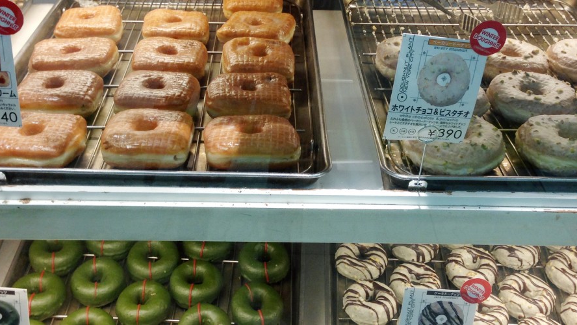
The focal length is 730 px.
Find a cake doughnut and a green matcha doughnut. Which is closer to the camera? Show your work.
Cake doughnut: at (570, 145), depth ~ 67.6 cm
Green matcha doughnut: at (56, 255), depth ~ 88.3 cm
Comparison: 67.6 < 88.3
Answer: cake doughnut
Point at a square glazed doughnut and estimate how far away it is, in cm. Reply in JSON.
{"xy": [38, 142], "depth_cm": 66.4}
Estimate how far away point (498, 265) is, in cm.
93.3
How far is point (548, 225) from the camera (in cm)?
61.3
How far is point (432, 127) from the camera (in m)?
0.599
